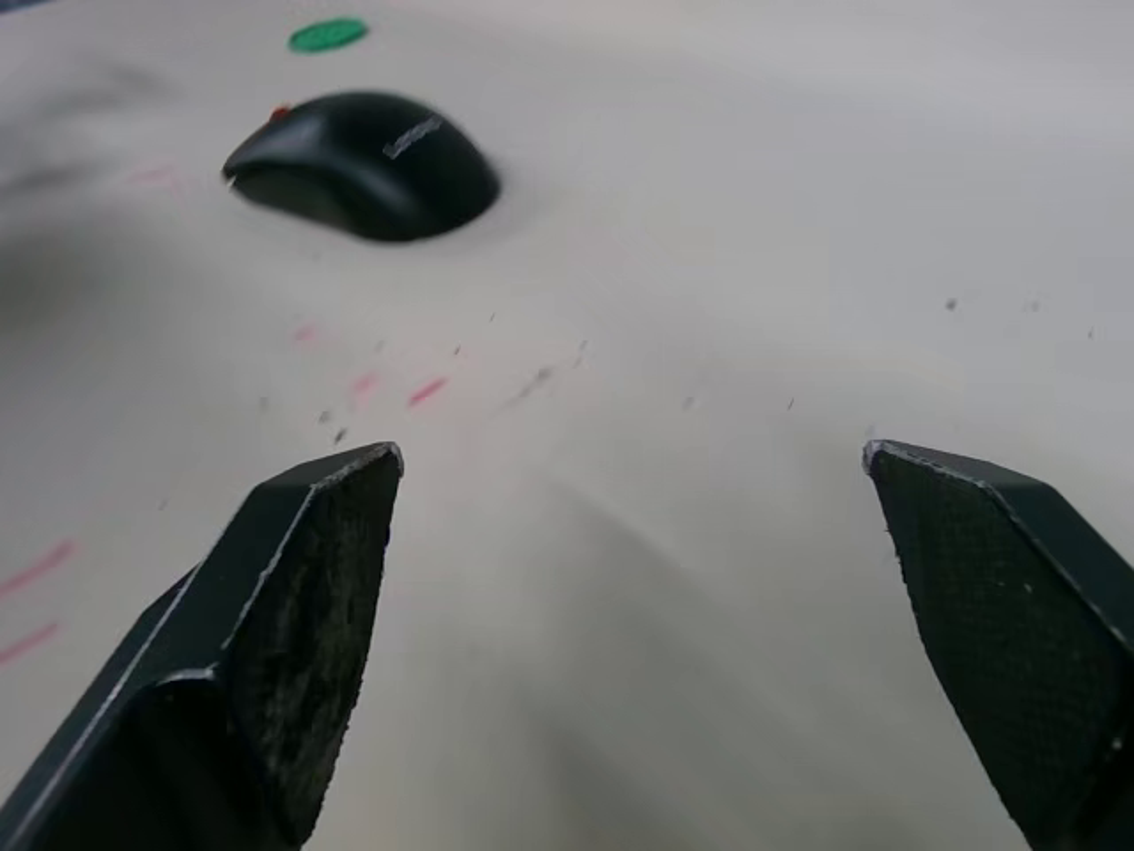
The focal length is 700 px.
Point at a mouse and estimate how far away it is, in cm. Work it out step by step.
Location: (367, 163)
Edge pixels: (260, 127), (491, 202)
Apparent size = √((491 − 260)² + (202 − 127)²) = 243 px
Physical size ≈ 9.6 cm
Distance = focal length × physical size ÷ apparent size = 700 × 9.6 ÷ 243 = 27.7 cm
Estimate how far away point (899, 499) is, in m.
0.093
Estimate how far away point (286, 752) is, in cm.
6.3
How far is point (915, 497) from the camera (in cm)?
8.8
